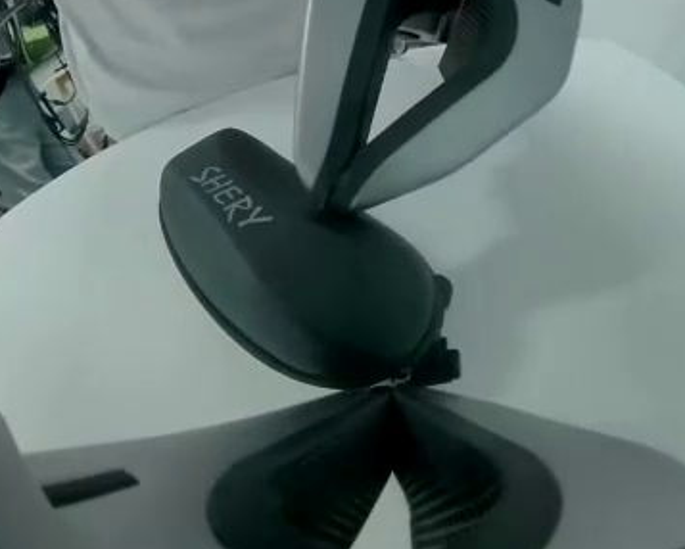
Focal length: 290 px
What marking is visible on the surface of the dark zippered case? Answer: The dark case bears the word "SHERY" in light-coloured capital letters.
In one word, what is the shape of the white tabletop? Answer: Round
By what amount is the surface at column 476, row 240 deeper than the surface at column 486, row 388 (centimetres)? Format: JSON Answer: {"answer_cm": 3.6}
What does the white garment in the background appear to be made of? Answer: The white garment appears to be made of fabric.
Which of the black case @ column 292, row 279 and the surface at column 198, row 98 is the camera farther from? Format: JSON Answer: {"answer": "surface at column 198, row 98"}
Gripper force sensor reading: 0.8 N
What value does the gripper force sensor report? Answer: 0.8 N
